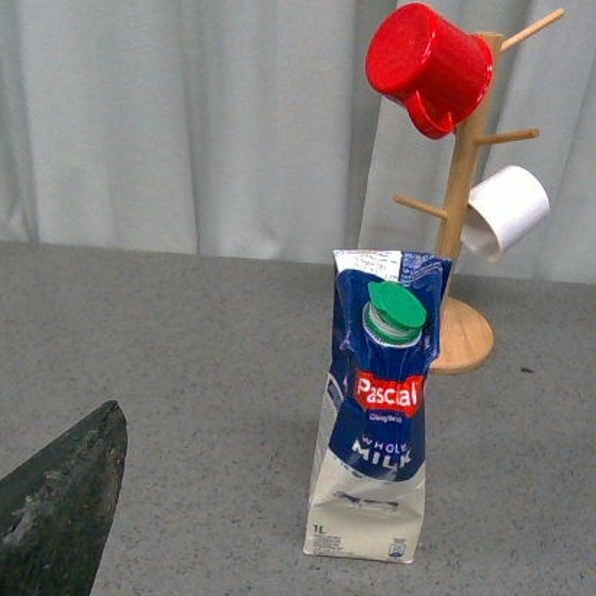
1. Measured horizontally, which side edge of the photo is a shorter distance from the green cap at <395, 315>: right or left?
right
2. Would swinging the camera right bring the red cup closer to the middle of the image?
yes
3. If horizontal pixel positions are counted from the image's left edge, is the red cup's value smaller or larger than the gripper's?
larger
